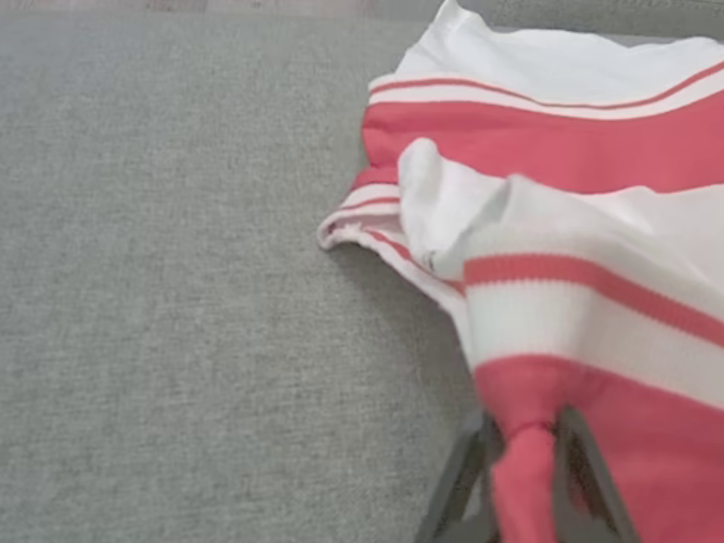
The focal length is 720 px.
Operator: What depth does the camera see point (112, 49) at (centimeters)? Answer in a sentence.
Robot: I'd estimate 31.6 cm.
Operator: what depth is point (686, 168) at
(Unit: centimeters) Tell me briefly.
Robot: 23.1 cm.
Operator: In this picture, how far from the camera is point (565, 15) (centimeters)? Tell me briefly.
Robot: 53.1 cm.
